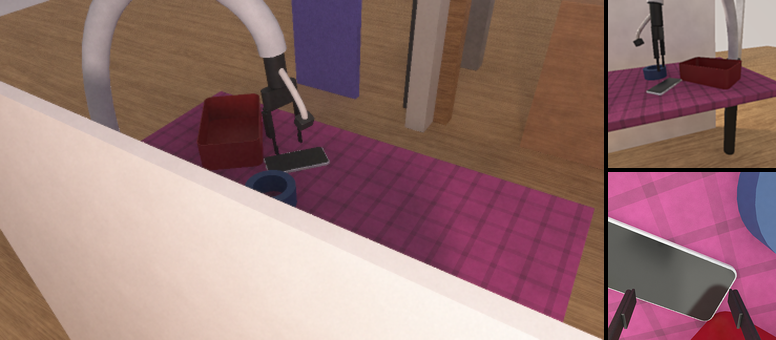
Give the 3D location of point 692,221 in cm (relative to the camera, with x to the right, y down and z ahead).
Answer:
(0.0, -3.3, 16.5)

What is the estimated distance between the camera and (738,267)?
183mm

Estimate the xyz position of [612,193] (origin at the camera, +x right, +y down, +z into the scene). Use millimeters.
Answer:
(-72, -57, 155)

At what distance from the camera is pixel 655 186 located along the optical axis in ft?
0.50

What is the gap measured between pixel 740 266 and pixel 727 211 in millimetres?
59

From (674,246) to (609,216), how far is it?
2.71 inches

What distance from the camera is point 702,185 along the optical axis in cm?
15.3

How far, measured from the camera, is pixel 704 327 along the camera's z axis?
20.9 cm

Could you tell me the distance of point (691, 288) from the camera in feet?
0.60

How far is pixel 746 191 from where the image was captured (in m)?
0.13

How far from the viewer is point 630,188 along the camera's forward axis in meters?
0.15

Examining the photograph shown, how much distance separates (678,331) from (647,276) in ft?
0.29

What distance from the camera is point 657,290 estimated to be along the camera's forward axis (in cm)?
18.4

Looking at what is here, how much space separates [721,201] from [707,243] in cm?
4.1

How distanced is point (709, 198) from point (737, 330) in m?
0.13

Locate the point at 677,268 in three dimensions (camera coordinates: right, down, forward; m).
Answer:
(-0.015, 0.012, 0.174)

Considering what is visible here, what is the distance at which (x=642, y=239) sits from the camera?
0.16 metres
